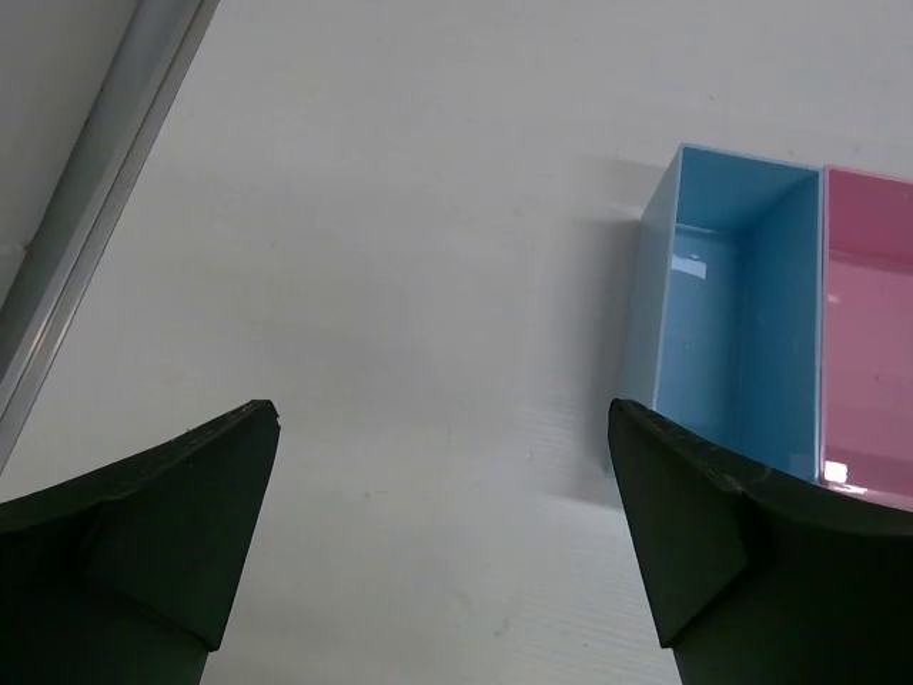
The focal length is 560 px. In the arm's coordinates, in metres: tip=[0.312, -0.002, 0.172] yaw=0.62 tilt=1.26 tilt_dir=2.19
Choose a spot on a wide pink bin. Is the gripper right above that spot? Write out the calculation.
Wide pink bin: at (866, 384)
Spot straight below the gripper: (448, 490)
Error right in the picture: about 0.241 m
Error up in the picture: about 0.057 m
Picture right, in the arm's axes = (cos(yaw), sin(yaw)) = (cos(0.62), sin(0.62)) = (0.814, 0.581)
Picture up, in the arm's axes = (-sin(yaw), cos(yaw)) = (-0.581, 0.814)
Move = error right * picture right + error up * picture up = 0.241 * (0.814, 0.581) + 0.057 * (-0.581, 0.814) = (0.163, 0.186) m
Goal = tip + move = (0.312, -0.002) + (0.163, 0.186) = (0.475, 0.184) m
Length of the move = sqrt(0.163^2 + 0.186^2) = 0.247 m
Lined up (within 0.02 m)? 0.247 >= 0.02, so no
